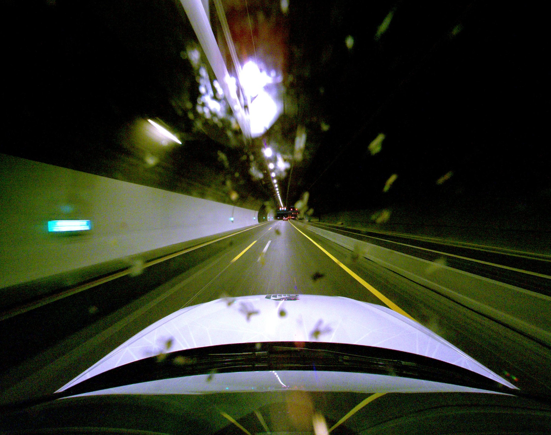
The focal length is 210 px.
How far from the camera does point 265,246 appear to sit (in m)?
10.7

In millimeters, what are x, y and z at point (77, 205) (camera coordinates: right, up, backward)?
(-6372, 340, -6491)

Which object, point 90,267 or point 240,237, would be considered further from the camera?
point 240,237

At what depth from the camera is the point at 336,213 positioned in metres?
40.5

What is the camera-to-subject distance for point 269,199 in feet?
181

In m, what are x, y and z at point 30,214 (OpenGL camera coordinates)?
(-6.41, 0.04, -5.31)

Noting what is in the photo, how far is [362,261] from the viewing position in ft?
22.0

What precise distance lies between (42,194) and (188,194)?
8204 mm

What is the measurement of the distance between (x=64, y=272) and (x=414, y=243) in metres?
14.0

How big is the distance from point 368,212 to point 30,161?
2611 centimetres

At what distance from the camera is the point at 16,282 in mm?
4790

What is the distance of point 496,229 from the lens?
992 centimetres

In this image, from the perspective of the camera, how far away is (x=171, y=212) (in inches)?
474

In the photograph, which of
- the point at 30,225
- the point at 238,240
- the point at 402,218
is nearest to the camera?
the point at 30,225

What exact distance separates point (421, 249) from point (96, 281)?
11.3 m

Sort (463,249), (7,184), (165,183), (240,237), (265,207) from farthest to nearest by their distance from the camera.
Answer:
(265,207), (240,237), (165,183), (463,249), (7,184)

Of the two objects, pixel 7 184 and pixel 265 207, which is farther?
pixel 265 207

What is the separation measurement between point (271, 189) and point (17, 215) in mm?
37876

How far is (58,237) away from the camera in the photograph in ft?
19.4

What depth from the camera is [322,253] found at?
839 centimetres

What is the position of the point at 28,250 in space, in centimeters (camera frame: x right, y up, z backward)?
(-632, -86, -520)

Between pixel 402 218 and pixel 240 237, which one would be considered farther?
pixel 402 218

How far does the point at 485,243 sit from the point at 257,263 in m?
10.6
